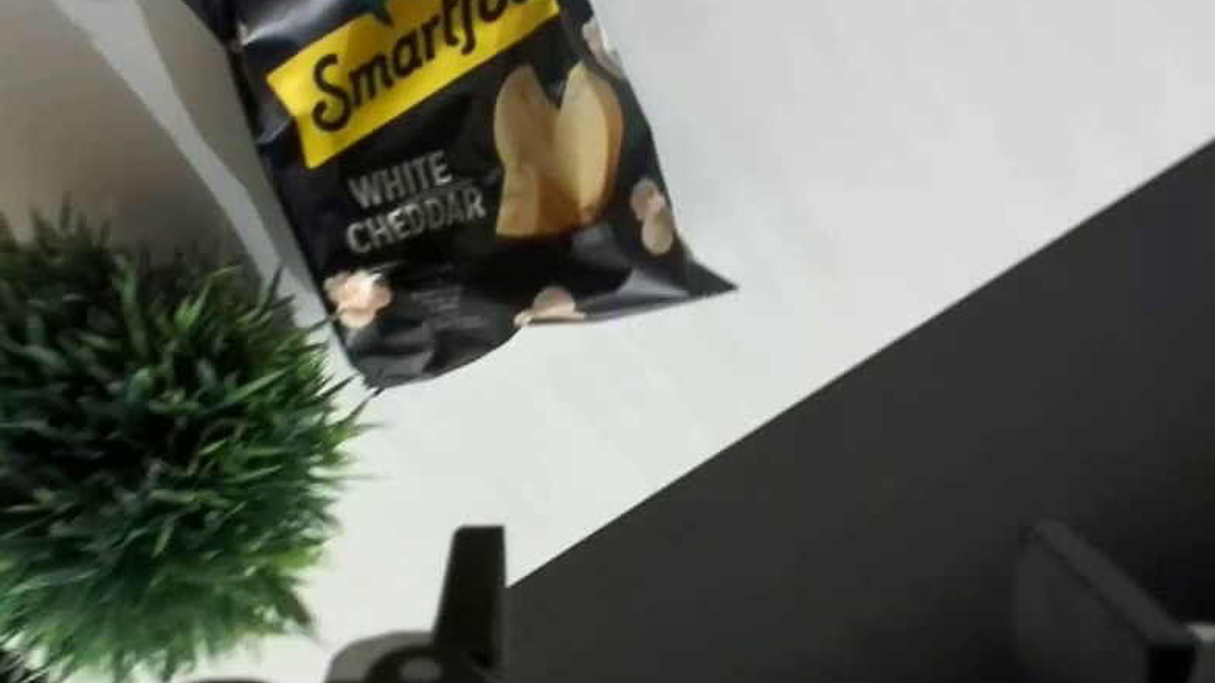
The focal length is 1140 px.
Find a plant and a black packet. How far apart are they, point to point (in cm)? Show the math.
Plant: pixel (96, 441), depth ≈ 27.5 cm
Black packet: pixel (438, 131), depth ≈ 30.9 cm
Gap in the image plane ≈ 11.6 cm
Depth gap = 30.9 - 27.5 = 3.4 cm
Straight-line distance = √(gap in the image plane² + depth gap²) = √(11.6² + 3.4²) = 12.1 cm
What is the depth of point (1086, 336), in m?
0.371
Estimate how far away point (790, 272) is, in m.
0.355
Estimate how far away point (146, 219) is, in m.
0.361
